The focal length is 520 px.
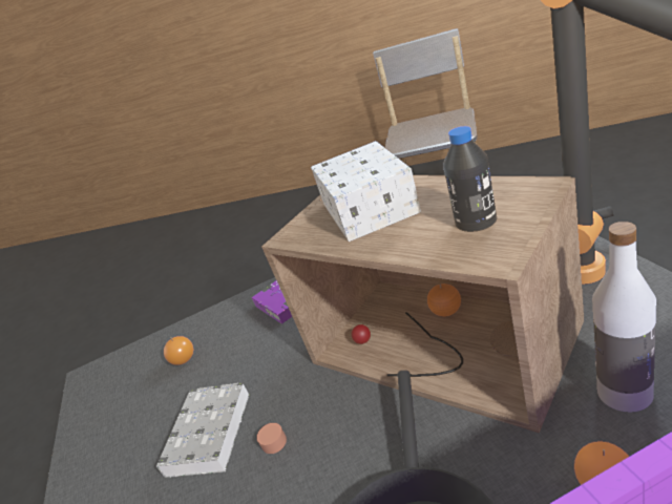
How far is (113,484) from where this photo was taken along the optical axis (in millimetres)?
948

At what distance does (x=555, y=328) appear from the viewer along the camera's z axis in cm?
79.8

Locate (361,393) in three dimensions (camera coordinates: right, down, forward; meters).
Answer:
(0.047, 0.261, 0.955)

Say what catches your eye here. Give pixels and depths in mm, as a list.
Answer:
- cylinder (271, 438): 897 mm
- book (205, 431): 946 mm
- box (366, 190): 806 mm
- ball (360, 334): 1022 mm

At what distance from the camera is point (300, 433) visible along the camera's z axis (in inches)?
36.19

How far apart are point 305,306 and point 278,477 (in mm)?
307

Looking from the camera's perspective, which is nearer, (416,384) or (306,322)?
(416,384)

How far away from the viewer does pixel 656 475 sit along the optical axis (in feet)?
1.221

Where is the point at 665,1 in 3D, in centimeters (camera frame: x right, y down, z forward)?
(44.5, -33.8, 69.9)

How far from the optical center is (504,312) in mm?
1001

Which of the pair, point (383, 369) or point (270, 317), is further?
point (270, 317)

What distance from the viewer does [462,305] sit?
1.055 metres

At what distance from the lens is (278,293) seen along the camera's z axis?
49.72 inches

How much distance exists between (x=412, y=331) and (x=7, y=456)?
2021 millimetres

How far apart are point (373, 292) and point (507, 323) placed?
0.321 metres

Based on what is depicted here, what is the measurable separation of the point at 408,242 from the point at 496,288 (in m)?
0.320

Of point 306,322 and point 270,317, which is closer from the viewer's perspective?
point 306,322

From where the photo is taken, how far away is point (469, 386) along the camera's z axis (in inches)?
34.52
